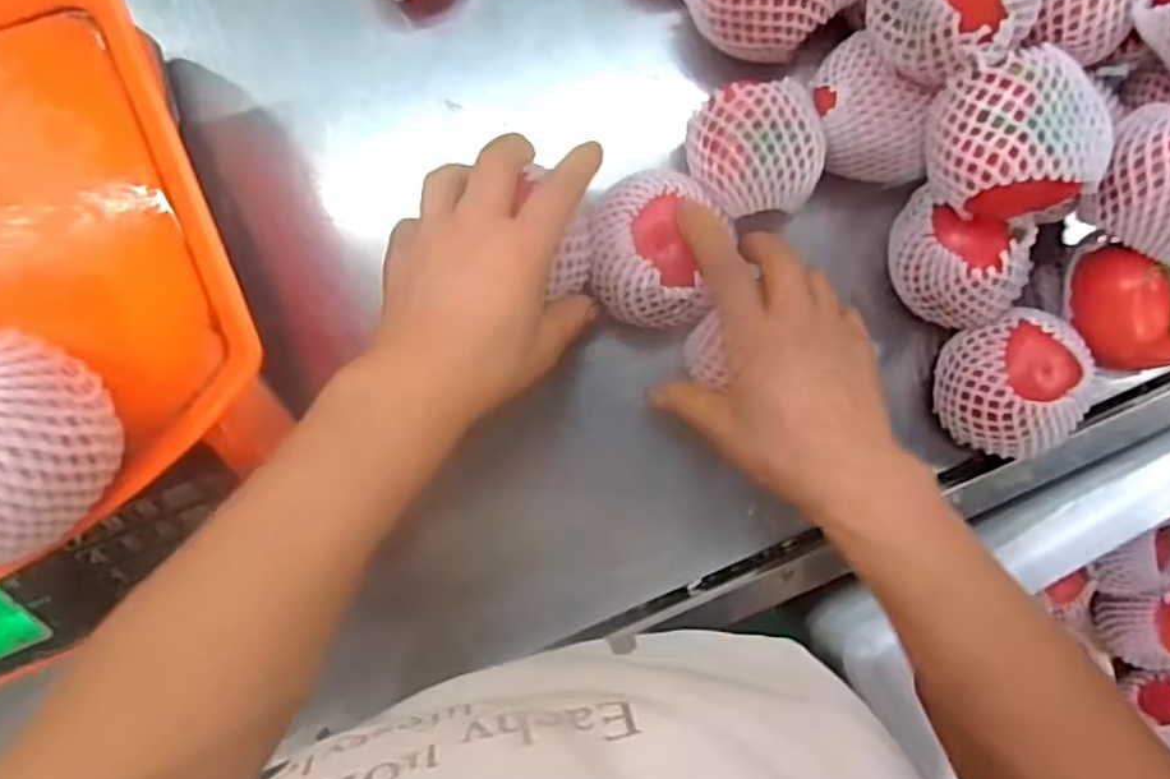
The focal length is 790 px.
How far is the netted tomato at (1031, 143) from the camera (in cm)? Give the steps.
Edge pixels: (925, 133), (1115, 133)
Physical span ~ 9.6 cm
Span in the image = 1115 - 925 = 190 px
Distance = focal length * physical span / span in the image = 790 * 9.6 / 190 = 39.9 cm
